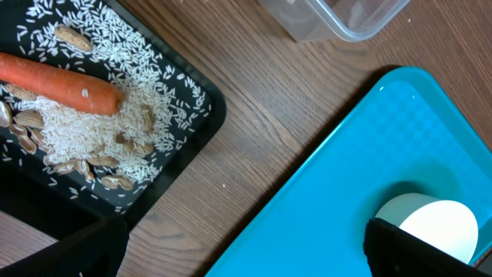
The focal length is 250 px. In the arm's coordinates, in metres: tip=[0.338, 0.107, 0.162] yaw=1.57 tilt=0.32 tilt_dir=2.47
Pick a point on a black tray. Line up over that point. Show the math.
Black tray: pixel (192, 146)
Going straight down, the gripper lands at: (213, 138)
Error right in the picture ~ -0.022 m
Error up in the picture ~ -0.005 m
Picture right, in the arm's axes = (cos(yaw), sin(yaw)) = (cos(1.57), sin(1.57)) = (0.001, 1.000)
Picture up, in the arm's axes = (-sin(yaw), cos(yaw)) = (-1.000, 0.001)
Move = error right * picture right + error up * picture up = -0.022 * (0.001, 1.000) + (-0.005) * (-1.000, 0.001) = (0.005, -0.022) m
Goal = tip + move = (0.338, 0.107) + (0.005, -0.022) = (0.343, 0.085) m
Length of the move = sqrt(0.005**2 + (-0.022)**2) = 0.023 m
Lined up before moving (within 0.02 m)? 0.023 >= 0.02, so no
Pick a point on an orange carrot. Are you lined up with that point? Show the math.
Orange carrot: pixel (62, 81)
Going straight down, the gripper lands at: (213, 138)
Error right in the picture ~ -0.121 m
Error up in the picture ~ 0.057 m
Picture right, in the arm's axes = (cos(yaw), sin(yaw)) = (cos(1.57), sin(1.57)) = (0.001, 1.000)
Picture up, in the arm's axes = (-sin(yaw), cos(yaw)) = (-1.000, 0.001)
Move = error right * picture right + error up * picture up = -0.121 * (0.001, 1.000) + 0.057 * (-1.000, 0.001) = (-0.057, -0.121) m
Goal = tip + move = (0.338, 0.107) + (-0.057, -0.121) = (0.281, -0.014) m
Length of the move = sqrt((-0.057)**2 + (-0.121)**2) = 0.134 m
Lined up (within 0.02 m)? 0.134 >= 0.02, so no
